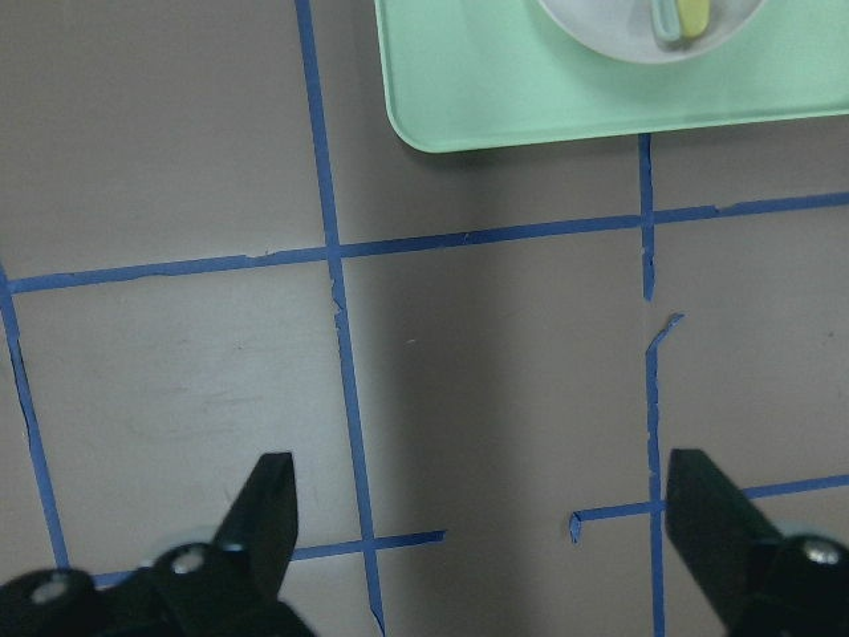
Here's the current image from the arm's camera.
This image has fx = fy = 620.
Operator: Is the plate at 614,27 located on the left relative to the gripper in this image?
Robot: Nope.
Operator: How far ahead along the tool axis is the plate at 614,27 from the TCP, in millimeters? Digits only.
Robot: 326
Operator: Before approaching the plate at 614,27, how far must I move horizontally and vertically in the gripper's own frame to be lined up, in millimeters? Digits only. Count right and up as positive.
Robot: [108, 181]
